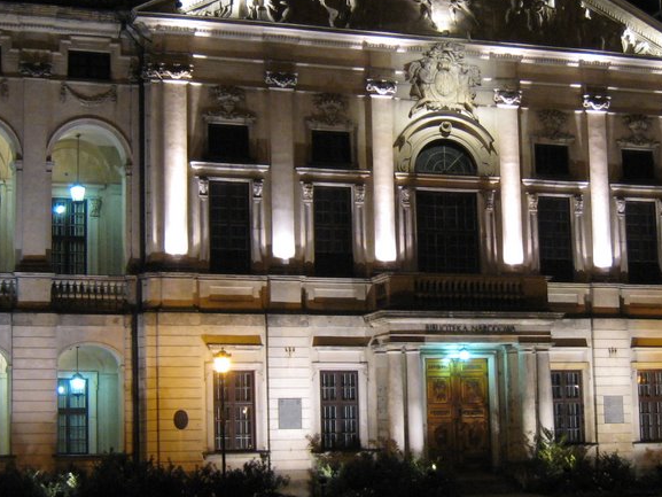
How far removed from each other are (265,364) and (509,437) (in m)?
7.37

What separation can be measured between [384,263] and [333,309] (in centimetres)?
205

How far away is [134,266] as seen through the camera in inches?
1544

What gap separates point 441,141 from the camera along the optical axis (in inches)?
1670

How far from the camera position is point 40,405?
38.1m

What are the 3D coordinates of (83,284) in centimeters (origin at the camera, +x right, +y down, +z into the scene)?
(-690, 99, 3909)

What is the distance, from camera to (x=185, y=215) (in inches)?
1537

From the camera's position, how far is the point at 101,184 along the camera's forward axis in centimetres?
4233

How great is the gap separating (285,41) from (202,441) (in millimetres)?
11853

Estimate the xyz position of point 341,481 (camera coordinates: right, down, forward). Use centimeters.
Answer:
(26, 581, 3461)

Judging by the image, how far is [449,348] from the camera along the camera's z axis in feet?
132

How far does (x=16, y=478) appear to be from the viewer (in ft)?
106

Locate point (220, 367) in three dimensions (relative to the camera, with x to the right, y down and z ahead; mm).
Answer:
(-2584, 2806, 32780)

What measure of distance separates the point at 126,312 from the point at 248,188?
494 cm

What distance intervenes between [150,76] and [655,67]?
16386 mm

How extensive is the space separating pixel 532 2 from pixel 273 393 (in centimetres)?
1484

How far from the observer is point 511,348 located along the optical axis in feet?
132

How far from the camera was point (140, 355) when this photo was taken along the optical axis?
38.8 meters
